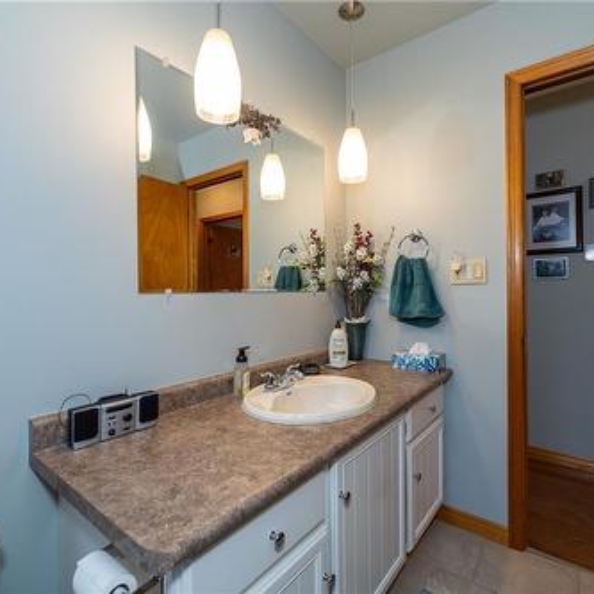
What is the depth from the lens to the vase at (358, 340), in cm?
199.5
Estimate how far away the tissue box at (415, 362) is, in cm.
178.1
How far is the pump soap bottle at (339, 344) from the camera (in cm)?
181.9
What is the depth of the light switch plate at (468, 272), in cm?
173.9
